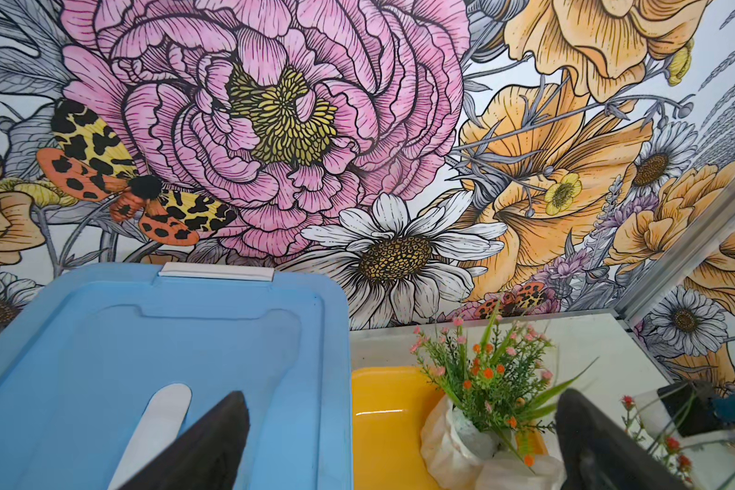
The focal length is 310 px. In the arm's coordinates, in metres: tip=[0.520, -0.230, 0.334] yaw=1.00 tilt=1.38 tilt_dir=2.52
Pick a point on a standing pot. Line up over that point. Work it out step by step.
Standing pot: at (447, 440)
Where the gripper would land: below the picture
Error right in the picture ~ 0.111 m
Error up in the picture ~ 0.095 m
Picture right, in the arm's axes = (cos(yaw), sin(yaw)) = (cos(1.00), sin(1.00)) = (0.540, 0.841)
Picture up, in the arm's axes = (-sin(yaw), cos(yaw)) = (-0.841, 0.540)
Move = error right * picture right + error up * picture up = 0.111 * (0.540, 0.841) + 0.095 * (-0.841, 0.540) = (-0.020, 0.145) m
Goal = tip + move = (0.520, -0.230) + (-0.020, 0.145) = (0.500, -0.085) m
Length of the move = sqrt((-0.020)**2 + 0.145**2) = 0.146 m
Lined up before the move (within 0.02 m)? 0.146 >= 0.02, so no
